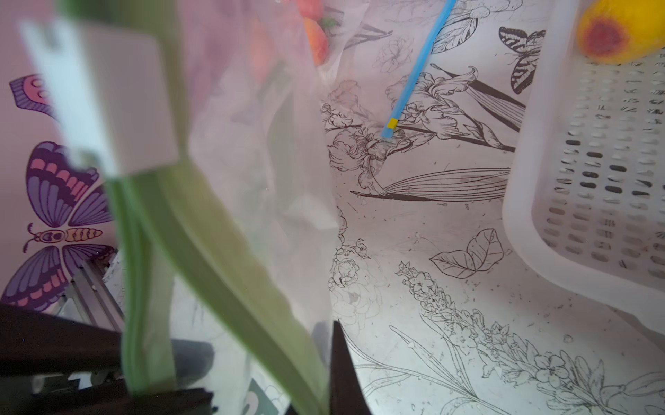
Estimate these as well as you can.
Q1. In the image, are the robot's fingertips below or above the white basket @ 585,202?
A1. Below.

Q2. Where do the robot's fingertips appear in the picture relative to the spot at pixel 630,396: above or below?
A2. Above.

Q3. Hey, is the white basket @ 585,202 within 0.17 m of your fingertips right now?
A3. No.

